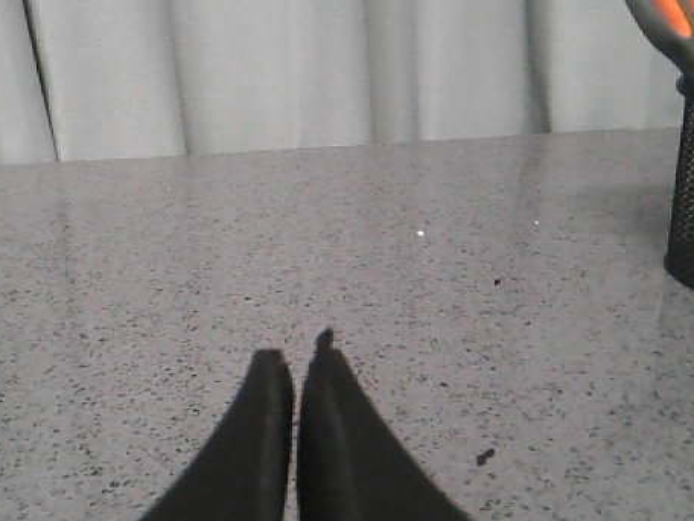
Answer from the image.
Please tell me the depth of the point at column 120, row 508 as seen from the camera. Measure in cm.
approx. 24.7 centimeters
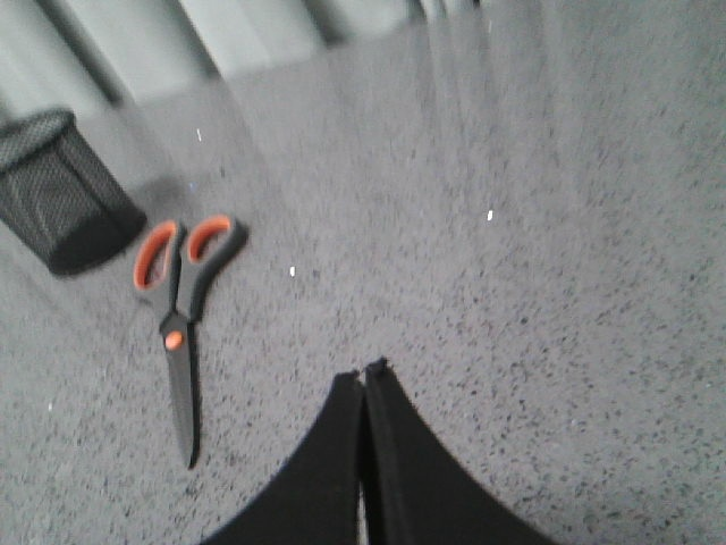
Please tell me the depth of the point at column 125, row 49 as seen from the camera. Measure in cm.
approx. 63.8 centimeters
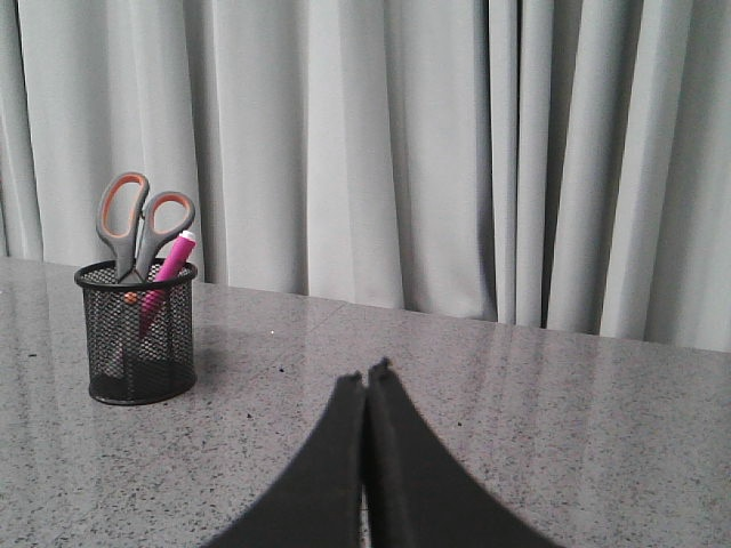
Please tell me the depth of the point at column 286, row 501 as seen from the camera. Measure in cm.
approx. 7.0 centimeters
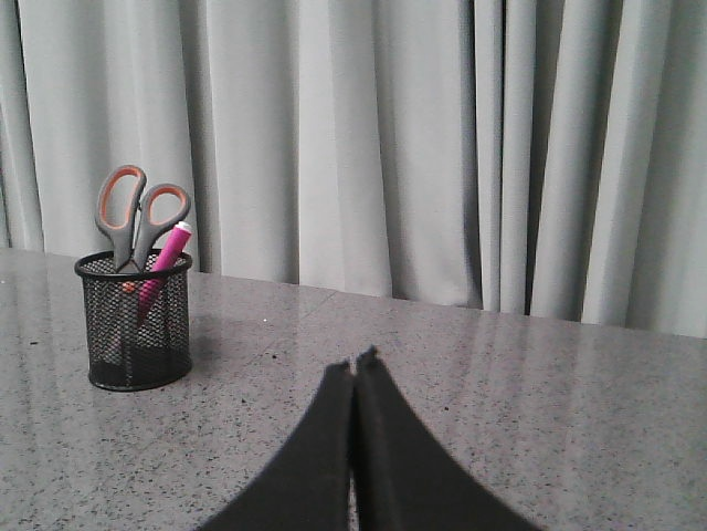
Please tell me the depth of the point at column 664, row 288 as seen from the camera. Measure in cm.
approx. 63.5 centimeters
